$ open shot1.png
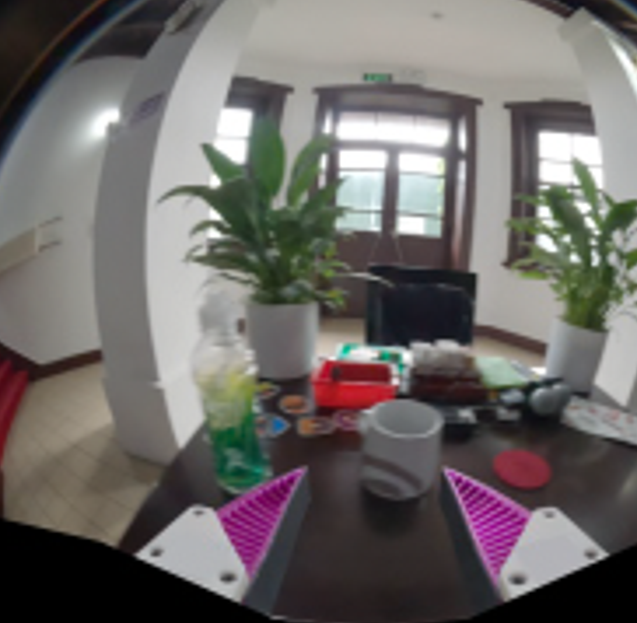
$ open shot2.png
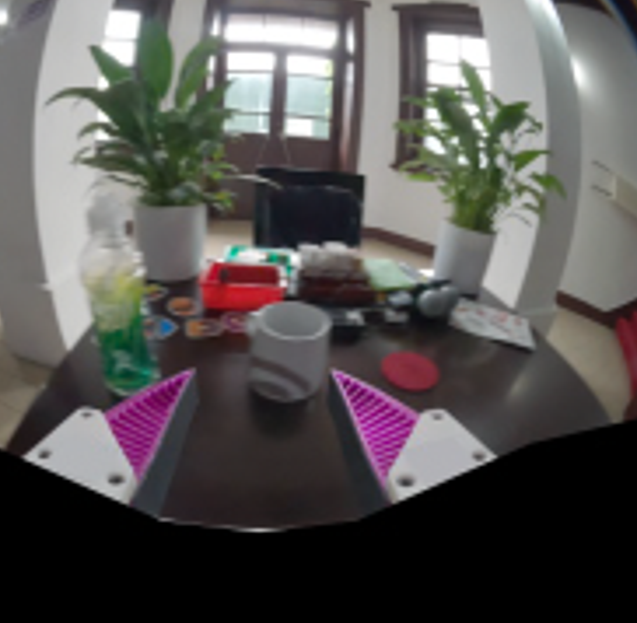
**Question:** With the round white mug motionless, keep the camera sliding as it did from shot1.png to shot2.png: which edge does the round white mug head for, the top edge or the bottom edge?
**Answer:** the top edge

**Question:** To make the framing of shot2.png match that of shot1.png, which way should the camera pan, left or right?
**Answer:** left

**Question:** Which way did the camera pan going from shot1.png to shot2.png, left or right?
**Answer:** right

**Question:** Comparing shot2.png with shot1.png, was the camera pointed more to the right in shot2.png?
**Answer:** yes

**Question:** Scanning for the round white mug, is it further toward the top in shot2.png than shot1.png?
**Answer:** yes

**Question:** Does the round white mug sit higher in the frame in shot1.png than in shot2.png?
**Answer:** no

